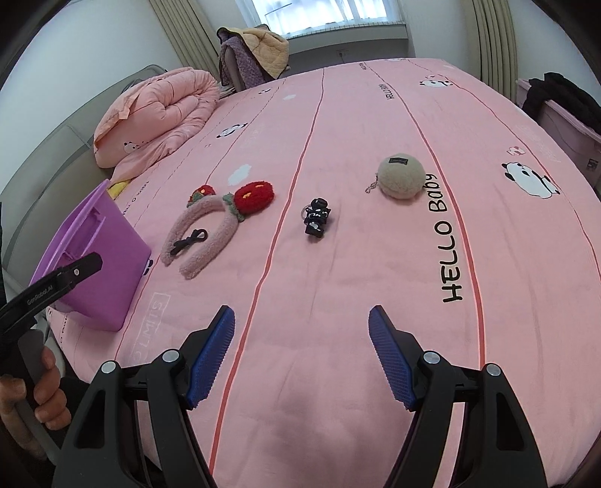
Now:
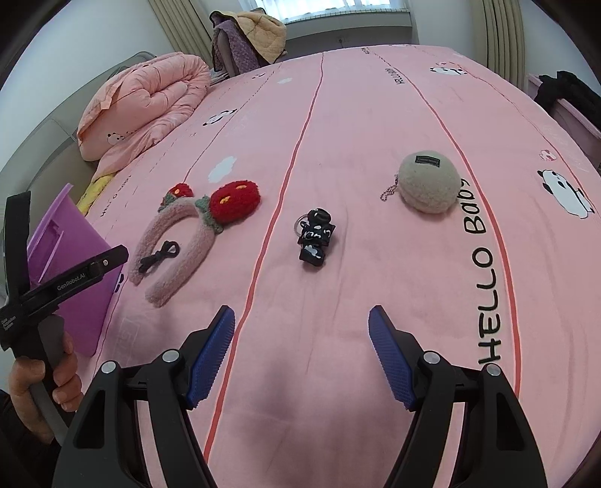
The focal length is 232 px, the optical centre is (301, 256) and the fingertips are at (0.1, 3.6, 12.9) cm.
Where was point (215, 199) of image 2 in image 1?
[238, 194]
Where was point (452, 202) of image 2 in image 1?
[418, 190]
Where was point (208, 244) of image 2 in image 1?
[233, 229]
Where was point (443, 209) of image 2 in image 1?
[410, 195]
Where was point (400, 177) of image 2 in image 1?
[379, 174]
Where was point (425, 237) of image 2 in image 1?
[398, 216]
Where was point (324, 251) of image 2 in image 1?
[323, 227]
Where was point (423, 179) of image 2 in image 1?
[393, 174]
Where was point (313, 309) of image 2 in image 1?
[316, 266]
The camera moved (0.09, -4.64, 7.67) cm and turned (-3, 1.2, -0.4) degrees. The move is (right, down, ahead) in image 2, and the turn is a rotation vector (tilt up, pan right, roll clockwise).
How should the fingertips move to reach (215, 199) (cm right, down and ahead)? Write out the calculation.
Same point in image 1: (238, 194)
Lens distortion: small
With the camera's turn undone = (238, 194) rotated by (3, -1.2, 0.4) degrees = (232, 180)
Parallax in y = 180 − 199 = -19 px
Pixels from centre = 180 − 256 = -76 px
Depth = (focal length × move down − pixels from centre × move ahead) / parallax = (232 × (-4.64) − (-76) × 7.67) / (-19) = (-1076.48 − (-582.92)) / (-19) = -493.56 / (-19) = 26.0 cm
Right of the camera ≈ -10.5 cm
Down from the camera ≈ -6.9 cm
Offset = (right, down, depth) − fingertips = (-10.5, -6.9, 26.0) − (0.1, 3.6, 12.9) = (-10.6, -10.5, 13.1) cm
Between the fingers? no
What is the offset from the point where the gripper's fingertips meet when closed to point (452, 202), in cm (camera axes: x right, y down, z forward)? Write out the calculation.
Same point in image 1: (418, 190)
Lens distortion: too large to triangulate
Depth ≈ 18.4 cm
Right of the camera ≈ 14.5 cm
Down from the camera ≈ -5.2 cm
Offset = (right, down, depth) − fingertips = (14.5, -5.2, 18.4) − (0.1, 3.6, 12.9) = (14.4, -8.8, 5.5) cm
Between the fingers? no
